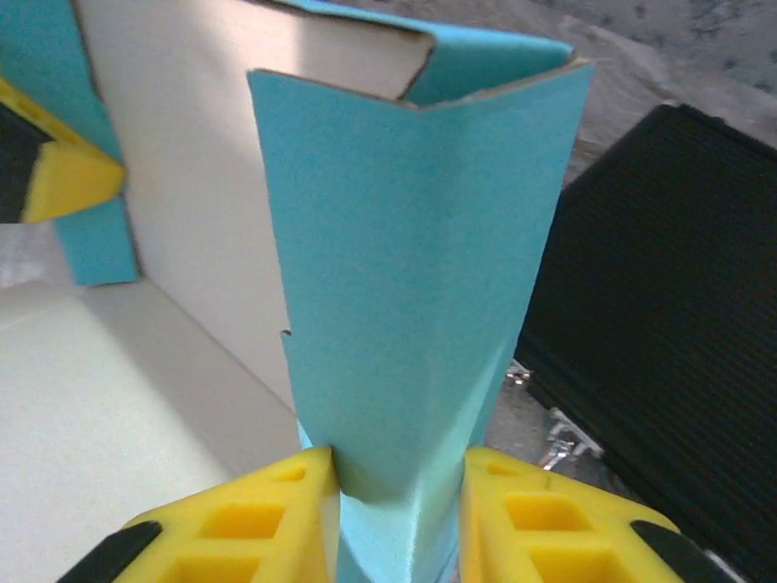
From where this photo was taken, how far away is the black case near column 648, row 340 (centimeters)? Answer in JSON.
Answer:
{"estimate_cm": 24.3}
